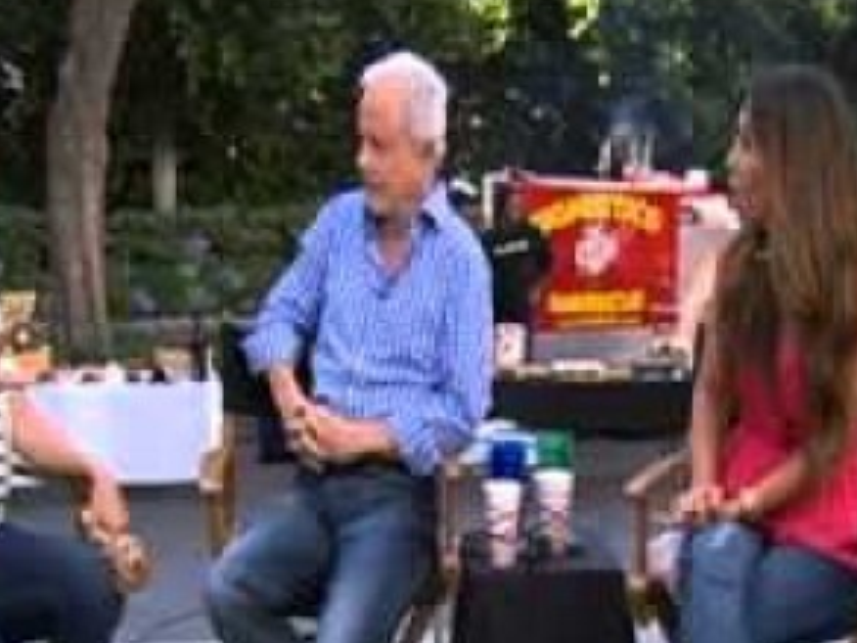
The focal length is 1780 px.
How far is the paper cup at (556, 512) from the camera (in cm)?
281.4
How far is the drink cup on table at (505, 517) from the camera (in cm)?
276.8
